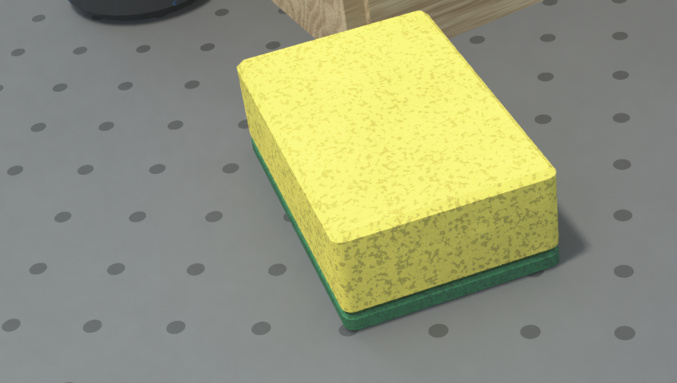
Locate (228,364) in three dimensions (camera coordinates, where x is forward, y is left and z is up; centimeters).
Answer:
(39.4, 3.1, -4.9)

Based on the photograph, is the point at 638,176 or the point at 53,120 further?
the point at 53,120

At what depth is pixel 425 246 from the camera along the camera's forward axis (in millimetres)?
388

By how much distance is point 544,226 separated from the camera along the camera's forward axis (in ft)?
1.305

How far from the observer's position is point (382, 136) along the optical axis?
0.411 metres

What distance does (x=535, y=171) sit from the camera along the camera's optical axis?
388 millimetres

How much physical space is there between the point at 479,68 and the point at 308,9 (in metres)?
0.071

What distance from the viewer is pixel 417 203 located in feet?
1.258

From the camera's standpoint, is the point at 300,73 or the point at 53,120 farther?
the point at 53,120

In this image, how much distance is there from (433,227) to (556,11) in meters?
0.168

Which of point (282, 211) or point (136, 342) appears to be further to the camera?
point (282, 211)

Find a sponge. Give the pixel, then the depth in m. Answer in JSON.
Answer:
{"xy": [398, 168], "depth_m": 0.397}

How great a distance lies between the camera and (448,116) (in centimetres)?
41.5

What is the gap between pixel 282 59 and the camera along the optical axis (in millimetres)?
452

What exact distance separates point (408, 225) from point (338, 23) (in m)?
0.141

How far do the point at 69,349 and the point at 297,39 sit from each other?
173mm

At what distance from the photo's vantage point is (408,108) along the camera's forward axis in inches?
16.56

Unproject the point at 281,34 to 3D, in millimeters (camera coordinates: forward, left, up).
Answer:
(534, 22, 60)
